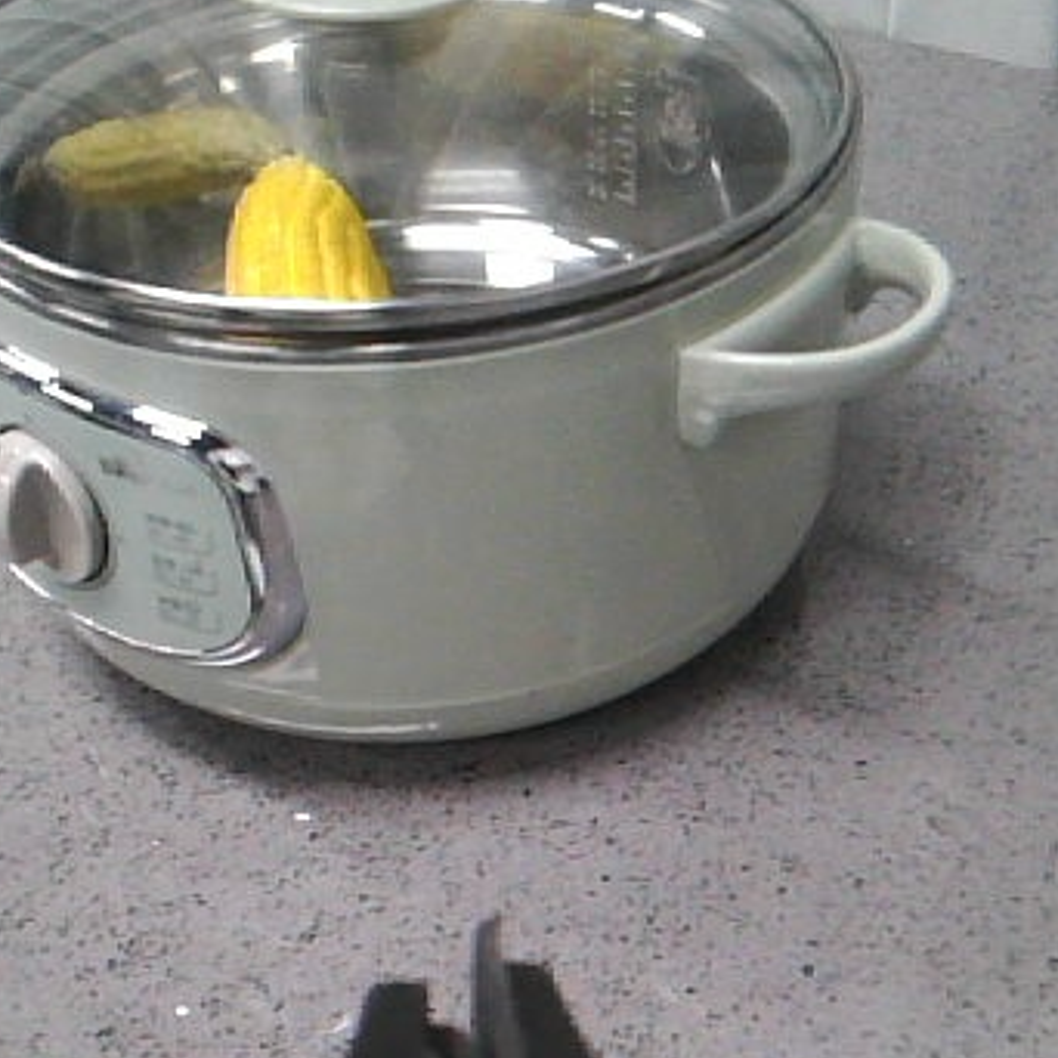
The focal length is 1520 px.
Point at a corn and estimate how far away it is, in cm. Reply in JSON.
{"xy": [298, 245], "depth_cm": 43.0}
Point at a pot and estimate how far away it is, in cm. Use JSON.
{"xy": [456, 508], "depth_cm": 33.7}
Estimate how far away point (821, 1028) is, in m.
0.347
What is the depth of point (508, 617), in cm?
36.1
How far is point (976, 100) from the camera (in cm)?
66.8
